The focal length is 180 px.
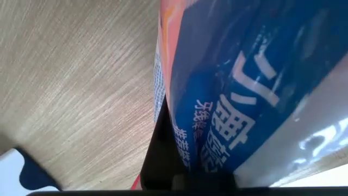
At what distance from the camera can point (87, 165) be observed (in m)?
0.268

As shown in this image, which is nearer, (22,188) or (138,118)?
(138,118)

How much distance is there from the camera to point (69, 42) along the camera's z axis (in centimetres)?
19.8

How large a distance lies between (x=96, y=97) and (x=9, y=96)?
14.1 centimetres

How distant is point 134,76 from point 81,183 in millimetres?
213

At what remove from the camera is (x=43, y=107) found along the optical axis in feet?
0.793

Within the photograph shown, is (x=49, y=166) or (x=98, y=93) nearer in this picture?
(x=98, y=93)

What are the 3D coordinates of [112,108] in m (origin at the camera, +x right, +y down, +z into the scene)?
(-0.076, 0.015, 0.220)

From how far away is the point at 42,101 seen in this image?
23.8 cm

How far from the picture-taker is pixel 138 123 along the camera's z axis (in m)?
0.220

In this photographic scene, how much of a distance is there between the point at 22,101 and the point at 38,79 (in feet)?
0.177

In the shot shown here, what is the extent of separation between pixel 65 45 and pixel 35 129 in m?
0.149

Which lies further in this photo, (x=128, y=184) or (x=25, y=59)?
(x=128, y=184)

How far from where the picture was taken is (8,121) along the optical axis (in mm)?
268

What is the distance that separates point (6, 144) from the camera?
0.958ft

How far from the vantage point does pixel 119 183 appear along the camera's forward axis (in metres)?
0.269

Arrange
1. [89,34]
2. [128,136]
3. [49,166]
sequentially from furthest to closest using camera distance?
[49,166]
[128,136]
[89,34]

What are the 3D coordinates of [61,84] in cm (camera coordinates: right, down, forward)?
(-14.2, -1.6, 22.1)

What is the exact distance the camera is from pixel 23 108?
25.2cm

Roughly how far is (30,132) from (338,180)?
0.404 meters

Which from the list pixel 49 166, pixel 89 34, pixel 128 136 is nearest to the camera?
pixel 89 34

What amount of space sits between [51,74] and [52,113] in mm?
58

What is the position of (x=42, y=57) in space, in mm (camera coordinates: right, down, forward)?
(-159, -47, 213)
